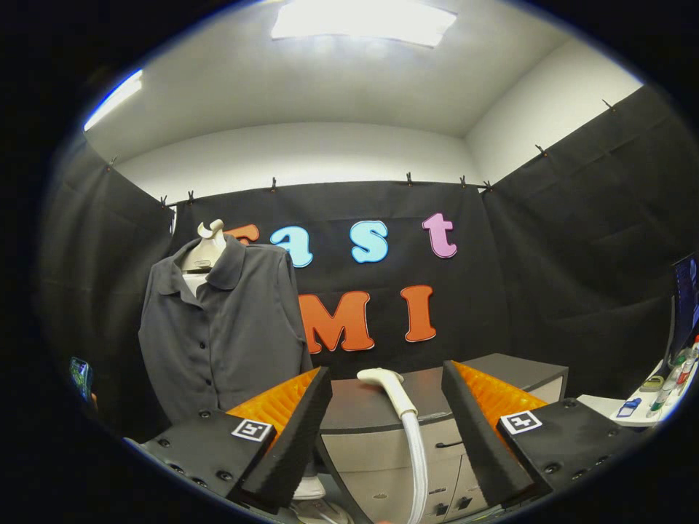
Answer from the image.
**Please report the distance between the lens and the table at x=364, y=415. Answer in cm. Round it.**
37 cm

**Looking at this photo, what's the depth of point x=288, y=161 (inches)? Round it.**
70 in

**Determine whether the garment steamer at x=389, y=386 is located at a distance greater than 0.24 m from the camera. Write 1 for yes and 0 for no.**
1

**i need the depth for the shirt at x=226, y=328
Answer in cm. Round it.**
44 cm

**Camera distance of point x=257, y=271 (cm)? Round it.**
51 cm

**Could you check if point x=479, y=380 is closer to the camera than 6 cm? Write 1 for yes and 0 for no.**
0

